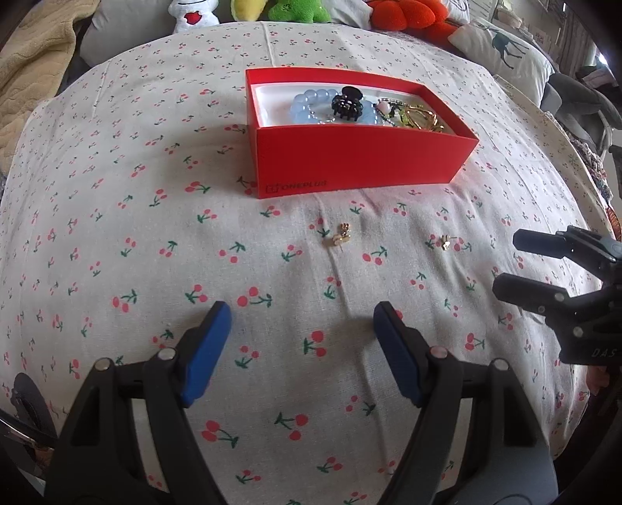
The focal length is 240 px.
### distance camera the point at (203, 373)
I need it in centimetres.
About 7.3 centimetres.

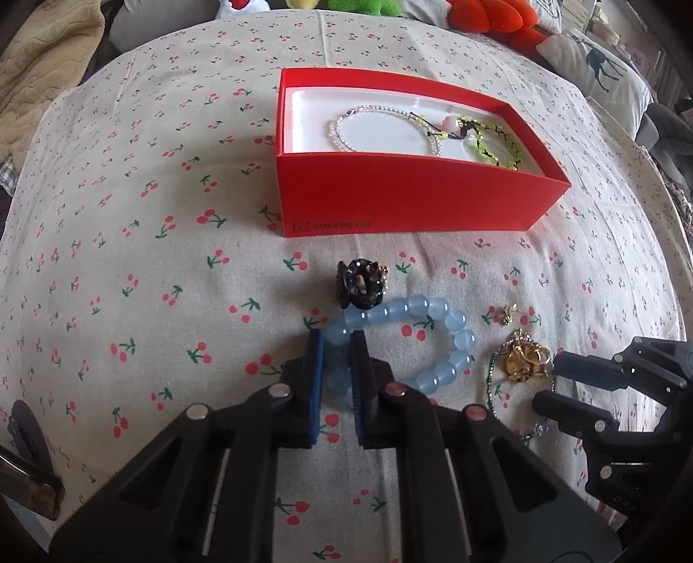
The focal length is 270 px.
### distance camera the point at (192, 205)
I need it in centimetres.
About 13.9 centimetres.

